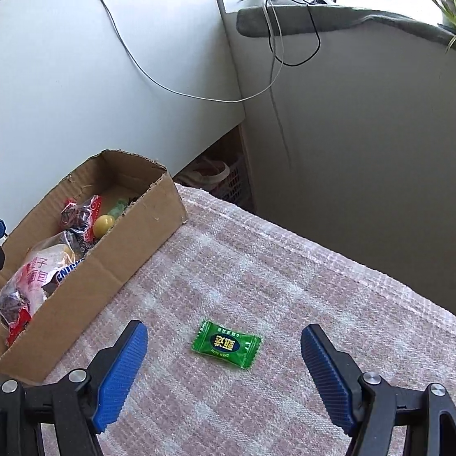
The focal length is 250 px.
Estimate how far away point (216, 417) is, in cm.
15.4
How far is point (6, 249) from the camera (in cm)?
24.6
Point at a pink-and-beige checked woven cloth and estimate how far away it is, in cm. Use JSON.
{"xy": [211, 446], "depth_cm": 14.3}
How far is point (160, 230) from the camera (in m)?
0.238
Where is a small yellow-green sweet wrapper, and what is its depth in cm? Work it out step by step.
Location: (214, 340)
Endpoints: (221, 359), (231, 330)
Size in pixels = sqrt((231 - 221)^2 + (359 - 330)^2) = 31 px
Physical size: about 2.3 cm
Depth = focal length * physical size / size in pixels = 250 * 2.3 / 31 = 18.5 cm
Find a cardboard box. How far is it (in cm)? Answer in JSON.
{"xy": [113, 175], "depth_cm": 32.4}
